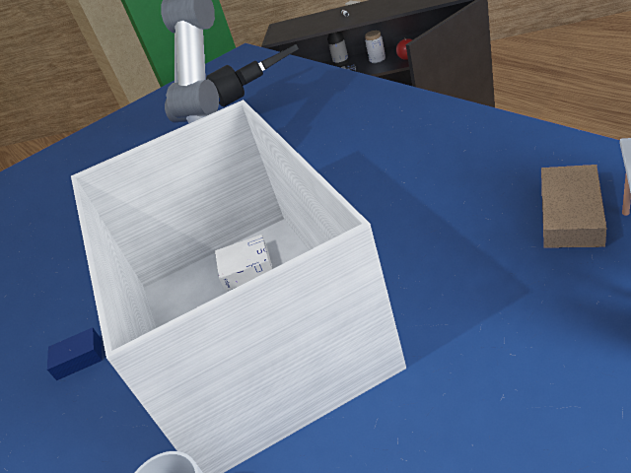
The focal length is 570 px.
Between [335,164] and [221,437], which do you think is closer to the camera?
[221,437]

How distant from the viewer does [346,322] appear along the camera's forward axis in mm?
589

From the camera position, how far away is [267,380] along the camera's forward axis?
0.583m

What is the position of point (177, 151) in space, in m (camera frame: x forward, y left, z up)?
(0.821, 0.197, 0.122)

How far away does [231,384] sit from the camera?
22.22 inches

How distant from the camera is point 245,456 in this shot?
0.627m

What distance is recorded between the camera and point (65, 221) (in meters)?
1.148

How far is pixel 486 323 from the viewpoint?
689 mm

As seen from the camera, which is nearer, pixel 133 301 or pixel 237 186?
pixel 133 301

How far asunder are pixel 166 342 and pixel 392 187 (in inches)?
21.40

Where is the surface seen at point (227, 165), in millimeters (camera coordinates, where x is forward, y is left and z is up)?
(864, 133, 108)

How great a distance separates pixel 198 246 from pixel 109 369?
22.8 cm

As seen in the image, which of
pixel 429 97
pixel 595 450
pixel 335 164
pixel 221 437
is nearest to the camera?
pixel 595 450

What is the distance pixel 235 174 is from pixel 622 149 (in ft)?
1.737

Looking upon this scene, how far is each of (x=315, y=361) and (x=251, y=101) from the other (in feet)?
2.960

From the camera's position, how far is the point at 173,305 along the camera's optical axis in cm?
85.8

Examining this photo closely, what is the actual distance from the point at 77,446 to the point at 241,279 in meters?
0.302

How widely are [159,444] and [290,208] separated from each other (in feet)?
1.211

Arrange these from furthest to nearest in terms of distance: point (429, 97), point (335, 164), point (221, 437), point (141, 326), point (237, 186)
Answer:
point (429, 97), point (335, 164), point (237, 186), point (141, 326), point (221, 437)

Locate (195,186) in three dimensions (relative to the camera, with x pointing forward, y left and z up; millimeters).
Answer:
(860, 179, 75)

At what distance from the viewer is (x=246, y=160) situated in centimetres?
87.3

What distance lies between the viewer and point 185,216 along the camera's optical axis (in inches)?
34.54

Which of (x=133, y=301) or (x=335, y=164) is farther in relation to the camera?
(x=335, y=164)
